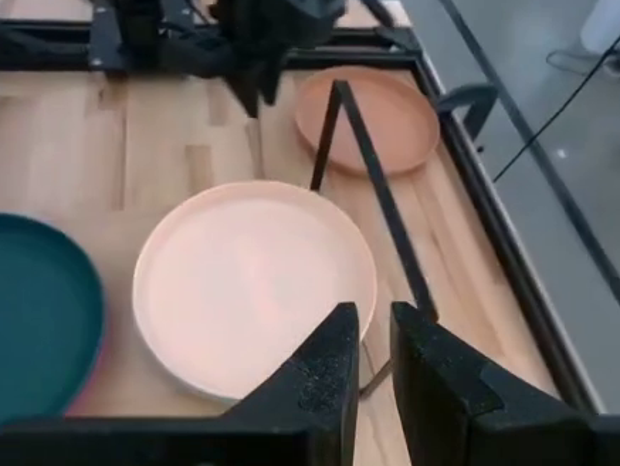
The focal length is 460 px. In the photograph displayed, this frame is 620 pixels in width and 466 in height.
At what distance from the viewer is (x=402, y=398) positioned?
0.306 feet

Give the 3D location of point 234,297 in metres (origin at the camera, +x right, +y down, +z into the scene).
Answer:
(-0.060, 0.052, 0.376)

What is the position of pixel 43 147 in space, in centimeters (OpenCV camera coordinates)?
(-28.3, -9.1, 50.6)

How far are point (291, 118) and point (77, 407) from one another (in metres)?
0.39

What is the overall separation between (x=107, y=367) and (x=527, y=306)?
0.39 metres

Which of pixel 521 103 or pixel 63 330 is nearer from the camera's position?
pixel 63 330

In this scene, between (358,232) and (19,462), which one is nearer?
(19,462)

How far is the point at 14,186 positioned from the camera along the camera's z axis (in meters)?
0.47

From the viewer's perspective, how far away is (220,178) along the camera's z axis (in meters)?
0.52

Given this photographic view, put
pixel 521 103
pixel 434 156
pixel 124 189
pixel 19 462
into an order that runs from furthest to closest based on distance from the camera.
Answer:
pixel 521 103
pixel 434 156
pixel 124 189
pixel 19 462

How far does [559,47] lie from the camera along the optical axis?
97.49 inches

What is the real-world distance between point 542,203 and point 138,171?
1.67m

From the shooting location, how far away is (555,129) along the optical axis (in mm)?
2046

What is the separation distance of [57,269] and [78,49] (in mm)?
349

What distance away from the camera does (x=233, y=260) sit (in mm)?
397

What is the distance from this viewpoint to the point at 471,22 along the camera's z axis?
98.16 inches

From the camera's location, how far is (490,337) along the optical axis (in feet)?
1.48
